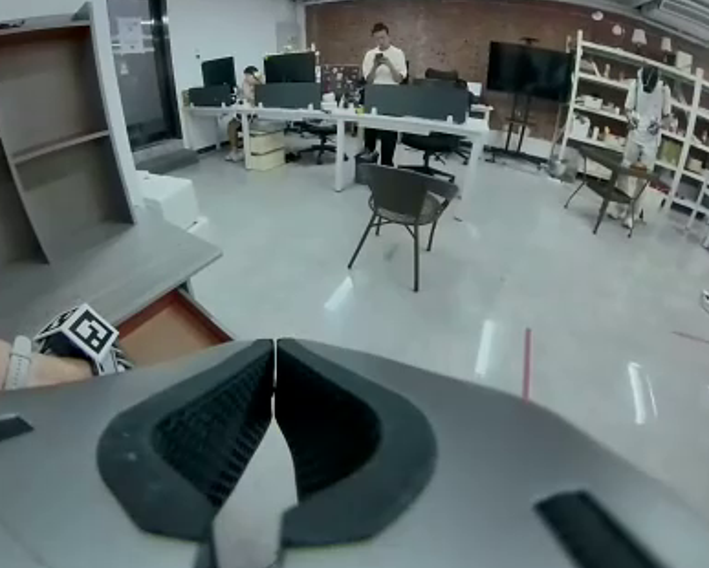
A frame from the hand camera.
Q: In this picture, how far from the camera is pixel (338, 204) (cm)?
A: That's 244.6 cm.
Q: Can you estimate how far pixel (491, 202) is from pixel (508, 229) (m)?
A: The distance is about 0.544 m.
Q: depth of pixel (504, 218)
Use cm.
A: I'd estimate 251.6 cm.
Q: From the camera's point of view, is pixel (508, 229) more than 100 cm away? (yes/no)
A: yes
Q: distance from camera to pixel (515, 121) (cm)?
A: About 365.5 cm from the camera.
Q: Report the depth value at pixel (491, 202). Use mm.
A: About 2758 mm.
